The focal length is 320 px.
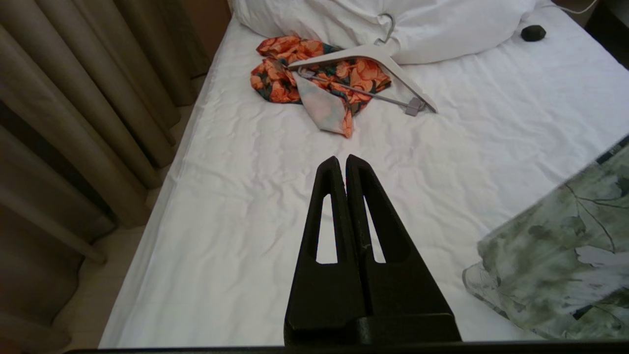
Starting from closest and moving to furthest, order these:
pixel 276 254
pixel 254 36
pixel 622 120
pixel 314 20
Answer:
1. pixel 276 254
2. pixel 622 120
3. pixel 314 20
4. pixel 254 36

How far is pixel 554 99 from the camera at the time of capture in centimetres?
76.8

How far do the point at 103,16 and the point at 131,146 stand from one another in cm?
56.2

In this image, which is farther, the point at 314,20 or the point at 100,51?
the point at 100,51

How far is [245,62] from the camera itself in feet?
3.41

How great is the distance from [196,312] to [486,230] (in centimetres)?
53.2

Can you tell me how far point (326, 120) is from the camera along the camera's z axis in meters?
0.81

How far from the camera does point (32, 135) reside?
1065mm

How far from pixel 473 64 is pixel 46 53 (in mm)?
1338

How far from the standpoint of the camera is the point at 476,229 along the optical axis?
57.2 centimetres

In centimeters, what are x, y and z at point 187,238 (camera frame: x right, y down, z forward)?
(-25.6, 11.6, 63.5)

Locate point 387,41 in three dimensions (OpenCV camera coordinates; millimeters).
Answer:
(205, -391, 878)

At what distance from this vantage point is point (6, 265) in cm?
107.9

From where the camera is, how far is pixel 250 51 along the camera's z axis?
42.31 inches

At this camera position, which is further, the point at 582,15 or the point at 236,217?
the point at 582,15

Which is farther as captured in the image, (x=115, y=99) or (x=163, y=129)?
(x=163, y=129)

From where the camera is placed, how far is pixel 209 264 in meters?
0.59

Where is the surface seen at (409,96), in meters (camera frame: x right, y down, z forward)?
(0.255, -0.229, 0.849)

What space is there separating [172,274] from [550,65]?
42.29 inches

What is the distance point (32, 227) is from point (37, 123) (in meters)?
0.40

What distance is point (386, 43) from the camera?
879mm

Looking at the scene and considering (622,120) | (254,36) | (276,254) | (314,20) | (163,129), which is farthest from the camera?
(163,129)

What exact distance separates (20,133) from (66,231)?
0.39 m
